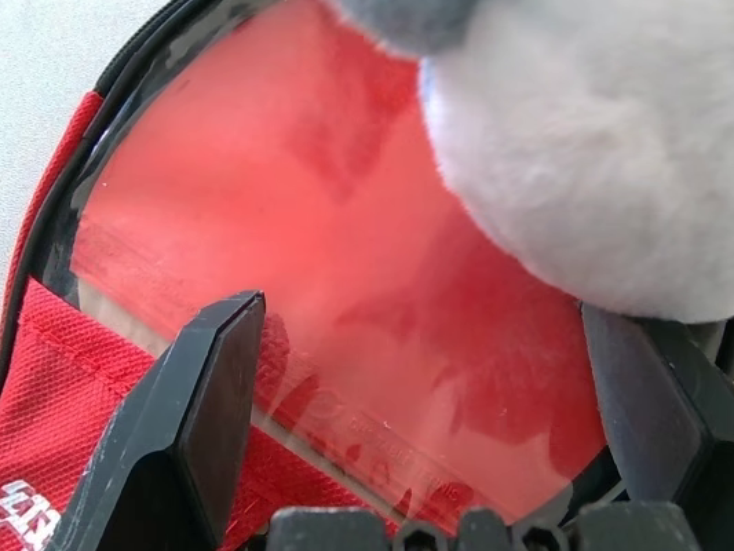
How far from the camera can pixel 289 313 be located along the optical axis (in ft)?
0.43

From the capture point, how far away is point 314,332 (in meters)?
0.13

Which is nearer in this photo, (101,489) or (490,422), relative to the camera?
(101,489)

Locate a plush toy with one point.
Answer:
[634,128]

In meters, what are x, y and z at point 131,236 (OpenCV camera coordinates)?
(-0.060, -0.010, 0.139)

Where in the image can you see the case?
[70,404]

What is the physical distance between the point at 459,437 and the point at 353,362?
0.094 ft

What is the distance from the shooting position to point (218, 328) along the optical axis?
0.10 metres

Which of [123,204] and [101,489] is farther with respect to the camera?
[123,204]

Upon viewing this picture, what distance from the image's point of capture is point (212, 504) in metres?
0.08

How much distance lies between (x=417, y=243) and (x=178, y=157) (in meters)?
0.07

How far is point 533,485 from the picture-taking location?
0.375 ft

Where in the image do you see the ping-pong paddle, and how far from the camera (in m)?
(360, 265), 0.132 m

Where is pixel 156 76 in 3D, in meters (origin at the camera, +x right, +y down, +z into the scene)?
(-0.059, -0.056, 0.152)

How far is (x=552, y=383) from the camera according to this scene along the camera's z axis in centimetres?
11.9

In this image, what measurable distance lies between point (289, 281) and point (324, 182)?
0.088ft

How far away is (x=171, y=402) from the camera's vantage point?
0.08m

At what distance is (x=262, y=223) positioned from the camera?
0.14 meters

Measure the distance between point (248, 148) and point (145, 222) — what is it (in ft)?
0.11
